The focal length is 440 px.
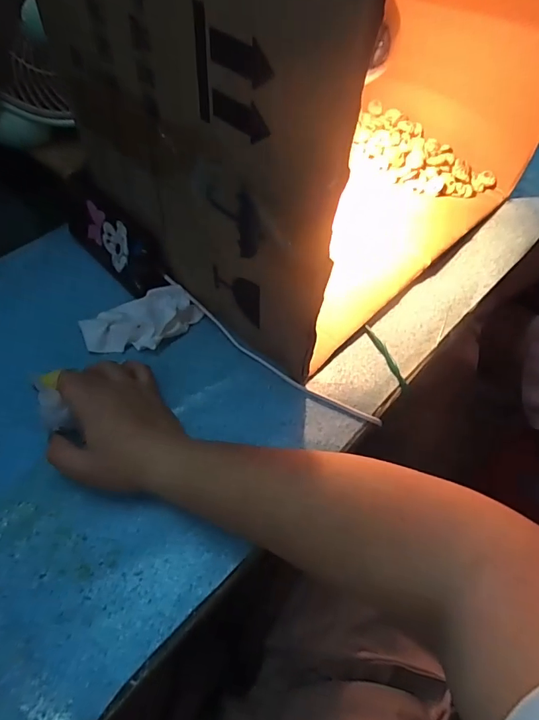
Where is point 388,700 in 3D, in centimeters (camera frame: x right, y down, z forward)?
(10.1, 28.9, 37.8)

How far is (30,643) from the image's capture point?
11.85 inches

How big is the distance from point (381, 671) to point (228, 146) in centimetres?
44.1

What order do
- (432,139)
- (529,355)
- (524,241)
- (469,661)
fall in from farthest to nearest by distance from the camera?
(529,355) > (432,139) > (524,241) > (469,661)

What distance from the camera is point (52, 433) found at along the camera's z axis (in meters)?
0.361

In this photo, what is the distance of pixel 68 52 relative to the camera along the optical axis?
36.2 centimetres

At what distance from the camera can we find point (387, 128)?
0.628 m

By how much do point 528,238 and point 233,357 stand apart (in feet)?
1.341

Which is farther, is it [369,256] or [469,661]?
[369,256]

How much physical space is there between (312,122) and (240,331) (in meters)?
0.228

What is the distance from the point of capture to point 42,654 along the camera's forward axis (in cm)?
29.8

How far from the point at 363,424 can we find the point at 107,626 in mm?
252

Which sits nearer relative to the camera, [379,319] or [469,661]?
[469,661]

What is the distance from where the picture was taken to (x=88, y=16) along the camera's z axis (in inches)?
12.24

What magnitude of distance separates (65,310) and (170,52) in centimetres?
35.2

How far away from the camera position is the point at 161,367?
428 millimetres

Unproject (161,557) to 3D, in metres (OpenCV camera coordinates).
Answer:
(-0.081, 0.147, 0.332)

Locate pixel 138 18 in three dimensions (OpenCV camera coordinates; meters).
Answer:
(-0.080, -0.209, 0.273)

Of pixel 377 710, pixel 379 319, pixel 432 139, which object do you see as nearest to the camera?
pixel 377 710

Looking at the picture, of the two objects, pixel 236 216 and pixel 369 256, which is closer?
pixel 236 216

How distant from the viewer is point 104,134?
1.321ft

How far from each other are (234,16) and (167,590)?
0.355m

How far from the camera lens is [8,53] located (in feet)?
1.499
